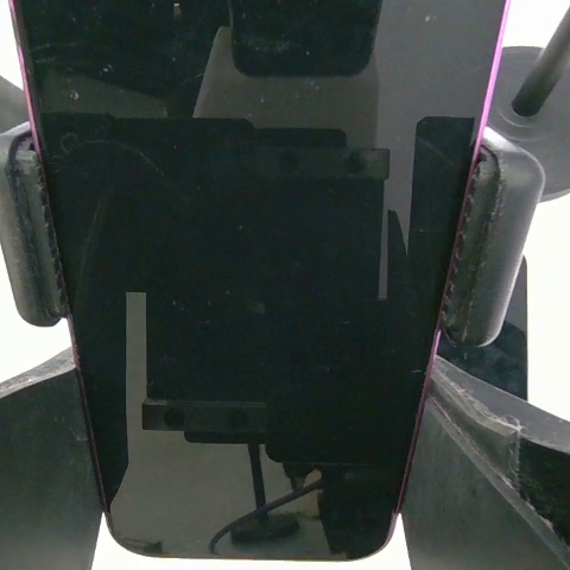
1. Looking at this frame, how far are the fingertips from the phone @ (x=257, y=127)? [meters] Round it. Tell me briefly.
Right now, the phone @ (x=257, y=127) is 0.08 meters from the gripper tips.
